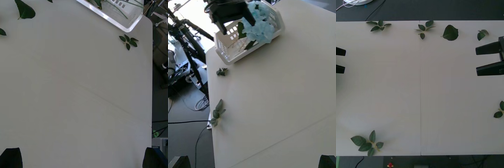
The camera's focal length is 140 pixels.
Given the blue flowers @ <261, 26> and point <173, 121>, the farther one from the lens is point <173, 121>.
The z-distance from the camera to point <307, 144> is 39 cm.
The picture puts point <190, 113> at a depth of 202 cm.
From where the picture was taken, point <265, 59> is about 70 cm away.
